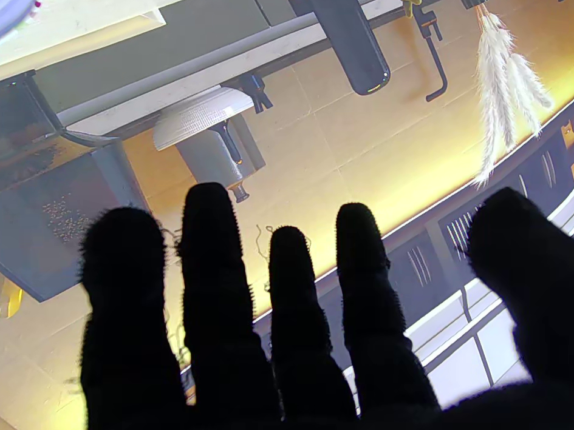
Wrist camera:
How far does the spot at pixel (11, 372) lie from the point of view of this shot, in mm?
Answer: 445 mm
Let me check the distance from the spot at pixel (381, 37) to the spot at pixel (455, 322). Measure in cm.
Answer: 59 cm
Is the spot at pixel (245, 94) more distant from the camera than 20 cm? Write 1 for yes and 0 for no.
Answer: 1
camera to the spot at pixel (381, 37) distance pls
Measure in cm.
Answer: 56 cm
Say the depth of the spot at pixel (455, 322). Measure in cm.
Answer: 69 cm
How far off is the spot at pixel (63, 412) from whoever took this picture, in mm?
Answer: 475 mm
